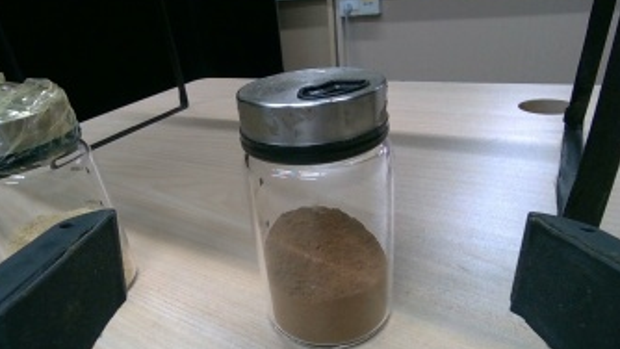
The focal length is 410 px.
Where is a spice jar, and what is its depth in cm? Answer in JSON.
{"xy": [312, 110], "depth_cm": 12.7}
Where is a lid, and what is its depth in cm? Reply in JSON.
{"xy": [8, 125], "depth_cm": 16.7}
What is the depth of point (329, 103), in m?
0.13
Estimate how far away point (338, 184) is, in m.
0.14
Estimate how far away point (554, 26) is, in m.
1.32
